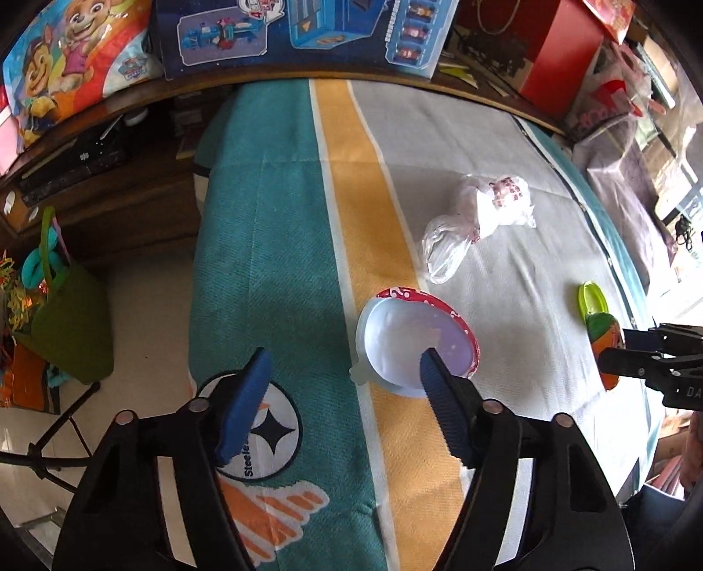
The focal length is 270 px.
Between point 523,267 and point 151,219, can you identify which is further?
point 151,219

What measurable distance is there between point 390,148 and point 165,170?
1.365 feet

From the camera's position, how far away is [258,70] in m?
0.270

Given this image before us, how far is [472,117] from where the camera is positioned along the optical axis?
1.046 ft

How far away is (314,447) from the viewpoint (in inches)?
4.65

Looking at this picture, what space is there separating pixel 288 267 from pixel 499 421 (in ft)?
0.453

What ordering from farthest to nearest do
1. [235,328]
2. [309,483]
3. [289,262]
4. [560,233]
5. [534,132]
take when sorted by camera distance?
[534,132] > [560,233] > [289,262] > [235,328] > [309,483]

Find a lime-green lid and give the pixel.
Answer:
(590, 296)

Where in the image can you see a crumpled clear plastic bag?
(478,220)

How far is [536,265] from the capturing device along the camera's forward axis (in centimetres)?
19.9

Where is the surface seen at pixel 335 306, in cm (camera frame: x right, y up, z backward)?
(-0.5, -1.2, -15.6)

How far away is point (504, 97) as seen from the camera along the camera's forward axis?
38.0 centimetres

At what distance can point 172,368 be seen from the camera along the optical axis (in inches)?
21.50

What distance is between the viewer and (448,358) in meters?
0.135

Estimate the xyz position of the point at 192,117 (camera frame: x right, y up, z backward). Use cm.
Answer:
(-32.6, 36.2, -43.1)

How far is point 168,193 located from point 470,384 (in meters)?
0.523

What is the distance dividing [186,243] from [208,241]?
1.503 ft

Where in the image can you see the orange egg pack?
(603, 337)

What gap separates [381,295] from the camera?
13.4cm

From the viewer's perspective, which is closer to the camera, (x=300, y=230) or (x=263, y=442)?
(x=263, y=442)

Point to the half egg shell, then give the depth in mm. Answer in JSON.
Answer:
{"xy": [408, 337], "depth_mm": 135}
